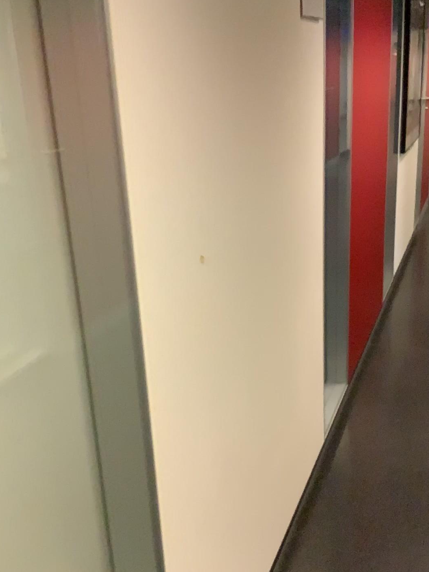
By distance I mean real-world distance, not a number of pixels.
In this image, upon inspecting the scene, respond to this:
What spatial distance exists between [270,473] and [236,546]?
0.91 feet

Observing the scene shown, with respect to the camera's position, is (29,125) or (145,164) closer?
(29,125)

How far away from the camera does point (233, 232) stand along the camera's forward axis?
1.38 metres

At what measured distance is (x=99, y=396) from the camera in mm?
1057

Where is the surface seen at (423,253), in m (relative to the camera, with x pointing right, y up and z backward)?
(1.56, 0.24, -4.89)

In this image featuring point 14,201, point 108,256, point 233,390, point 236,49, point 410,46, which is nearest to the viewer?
point 14,201

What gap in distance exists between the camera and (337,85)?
2.20m

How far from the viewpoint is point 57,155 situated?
944mm

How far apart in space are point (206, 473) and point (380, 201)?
2.10 m

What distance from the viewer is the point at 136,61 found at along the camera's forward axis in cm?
93

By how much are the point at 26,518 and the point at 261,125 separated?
0.97m

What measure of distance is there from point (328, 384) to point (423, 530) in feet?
2.00

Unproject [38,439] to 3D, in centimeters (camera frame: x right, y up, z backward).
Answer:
(-26, -22, -95)

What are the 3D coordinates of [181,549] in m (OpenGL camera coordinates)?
(-0.06, -0.50, -1.22)

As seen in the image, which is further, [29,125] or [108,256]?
[108,256]

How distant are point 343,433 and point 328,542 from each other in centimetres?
65

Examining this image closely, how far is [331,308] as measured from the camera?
7.82ft

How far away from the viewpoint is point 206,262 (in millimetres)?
1238

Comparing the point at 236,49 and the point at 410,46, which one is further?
the point at 410,46

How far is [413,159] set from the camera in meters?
4.89

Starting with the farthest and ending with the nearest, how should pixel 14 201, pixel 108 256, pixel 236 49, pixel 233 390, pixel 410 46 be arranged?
pixel 410 46 > pixel 233 390 > pixel 236 49 > pixel 108 256 > pixel 14 201

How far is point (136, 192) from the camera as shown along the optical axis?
95 cm

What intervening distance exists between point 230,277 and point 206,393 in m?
0.26
